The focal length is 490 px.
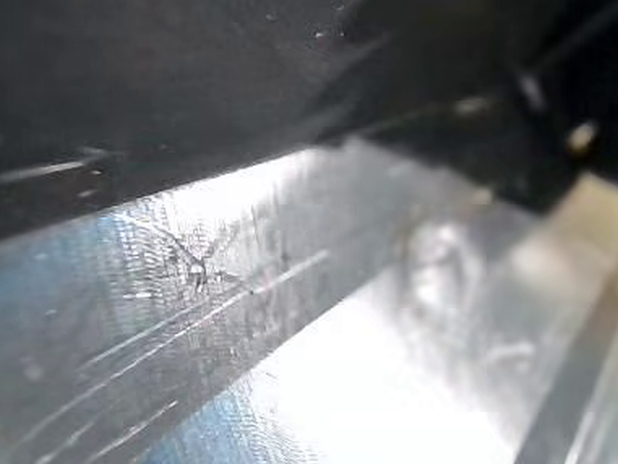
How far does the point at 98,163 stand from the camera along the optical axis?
0.061 m

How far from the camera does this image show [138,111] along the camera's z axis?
0.057 m

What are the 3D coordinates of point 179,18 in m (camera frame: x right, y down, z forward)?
(-0.013, -0.021, 0.050)

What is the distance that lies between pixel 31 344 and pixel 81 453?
0.042 ft

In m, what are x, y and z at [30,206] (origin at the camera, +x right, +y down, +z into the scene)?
(-0.030, -0.003, 0.060)

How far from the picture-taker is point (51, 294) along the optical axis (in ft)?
0.201

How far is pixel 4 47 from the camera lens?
0.047 meters

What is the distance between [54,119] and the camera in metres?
0.054

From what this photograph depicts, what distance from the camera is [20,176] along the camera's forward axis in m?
0.058

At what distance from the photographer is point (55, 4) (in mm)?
45

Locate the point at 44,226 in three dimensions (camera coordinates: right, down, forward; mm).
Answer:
(-29, -1, 62)

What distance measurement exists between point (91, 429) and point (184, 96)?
3.8 cm

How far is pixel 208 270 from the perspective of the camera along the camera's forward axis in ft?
0.233

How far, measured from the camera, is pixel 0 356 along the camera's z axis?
59 mm
